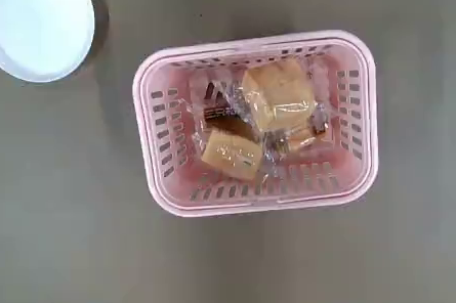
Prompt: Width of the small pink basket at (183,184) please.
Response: Just about 194 mm.

